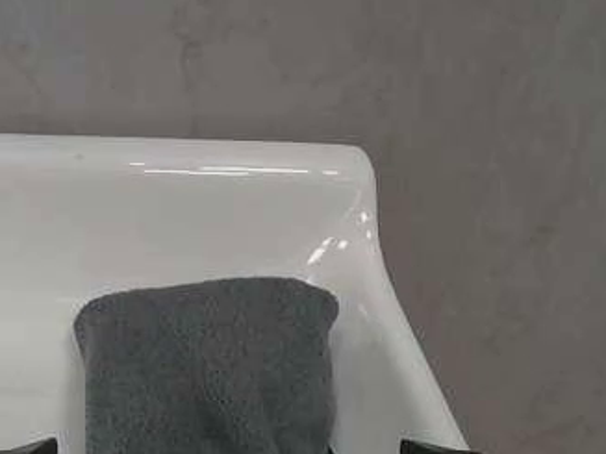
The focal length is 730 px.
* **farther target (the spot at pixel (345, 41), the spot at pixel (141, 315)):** the spot at pixel (345, 41)
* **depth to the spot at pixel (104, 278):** 29.3 cm
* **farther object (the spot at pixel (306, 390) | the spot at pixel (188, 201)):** the spot at pixel (188, 201)
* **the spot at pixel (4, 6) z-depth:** 26.4 cm
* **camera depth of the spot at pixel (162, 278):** 29.9 cm
